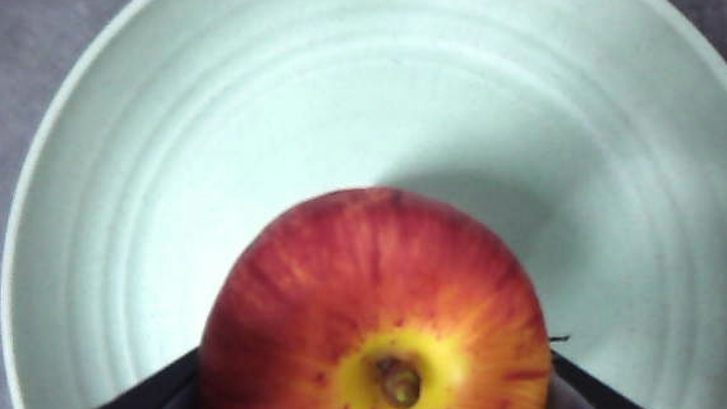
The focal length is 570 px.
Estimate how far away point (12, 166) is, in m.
0.183
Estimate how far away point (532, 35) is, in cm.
15.1
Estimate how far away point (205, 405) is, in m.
0.106
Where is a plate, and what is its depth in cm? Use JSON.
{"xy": [504, 77], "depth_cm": 15.6}
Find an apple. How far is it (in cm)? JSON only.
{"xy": [376, 357], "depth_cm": 9.9}
